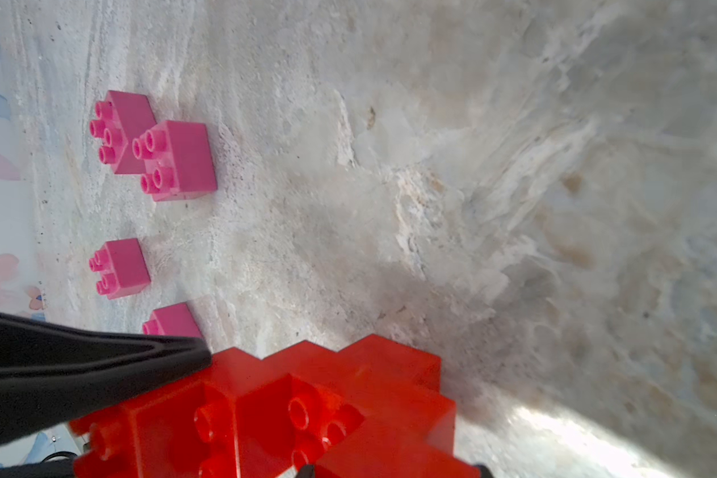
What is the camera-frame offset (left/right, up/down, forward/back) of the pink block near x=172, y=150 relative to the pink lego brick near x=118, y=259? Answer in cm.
right by 8.4, up by 4.6, back by 7.9

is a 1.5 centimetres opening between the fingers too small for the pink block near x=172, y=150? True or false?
true

